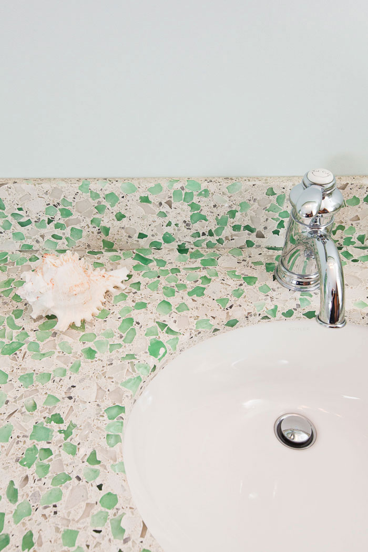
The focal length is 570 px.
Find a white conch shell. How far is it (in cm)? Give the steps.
Position in the image: (68, 288)
Opposite edges: (18, 293), (125, 278)
Size in pixels = √((125 − 18)² + (293 − 278)²) = 108 px
Real size ≈ 14.2 cm
Depth = focal length × real size / size in pixels = 570 × 14.2 / 108 = 74.9 cm
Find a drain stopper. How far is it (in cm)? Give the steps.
Position in the image: (295, 431)
Opposite edges: (275, 422), (315, 439)
Size in pixels = √((315 − 275)² + (439 − 422)²) = 43 px
Real size ≈ 5.8 cm
Depth = focal length × real size / size in pixels = 570 × 5.8 / 43 = 76.9 cm
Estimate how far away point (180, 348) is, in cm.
74.1
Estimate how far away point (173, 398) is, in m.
0.737
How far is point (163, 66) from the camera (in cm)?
73.2
